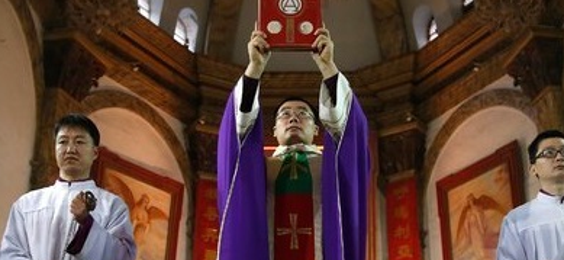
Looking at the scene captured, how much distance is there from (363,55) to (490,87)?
115 inches

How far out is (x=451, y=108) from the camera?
12181mm

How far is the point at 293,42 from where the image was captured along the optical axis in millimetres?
4296

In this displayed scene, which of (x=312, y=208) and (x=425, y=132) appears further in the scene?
(x=425, y=132)

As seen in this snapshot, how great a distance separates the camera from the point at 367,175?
425 cm

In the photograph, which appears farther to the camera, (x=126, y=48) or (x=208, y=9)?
(x=208, y=9)

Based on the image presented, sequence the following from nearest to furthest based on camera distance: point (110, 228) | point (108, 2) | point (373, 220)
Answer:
point (110, 228), point (108, 2), point (373, 220)

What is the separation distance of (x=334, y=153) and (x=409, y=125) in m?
8.45

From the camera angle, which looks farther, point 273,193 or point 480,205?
point 480,205

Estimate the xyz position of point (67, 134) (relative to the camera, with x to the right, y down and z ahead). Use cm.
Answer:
(-109, 2, 412)

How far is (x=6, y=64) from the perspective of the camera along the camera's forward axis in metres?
9.23

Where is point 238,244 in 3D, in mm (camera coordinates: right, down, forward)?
(-216, 571, 3953)

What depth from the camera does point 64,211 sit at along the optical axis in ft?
12.9

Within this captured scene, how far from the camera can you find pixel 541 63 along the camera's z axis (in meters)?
9.95

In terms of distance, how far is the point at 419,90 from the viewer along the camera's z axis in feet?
42.0

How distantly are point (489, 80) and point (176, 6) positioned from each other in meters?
5.25

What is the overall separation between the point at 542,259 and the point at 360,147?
116 cm

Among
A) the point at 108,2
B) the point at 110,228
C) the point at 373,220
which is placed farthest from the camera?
the point at 373,220

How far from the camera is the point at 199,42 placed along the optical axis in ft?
45.1

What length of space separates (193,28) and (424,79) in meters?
4.00

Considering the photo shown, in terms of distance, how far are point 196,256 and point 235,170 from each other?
802 cm

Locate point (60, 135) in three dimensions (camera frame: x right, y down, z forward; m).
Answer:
(-1.13, 0.03, 4.14)

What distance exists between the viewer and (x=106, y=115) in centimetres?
1136
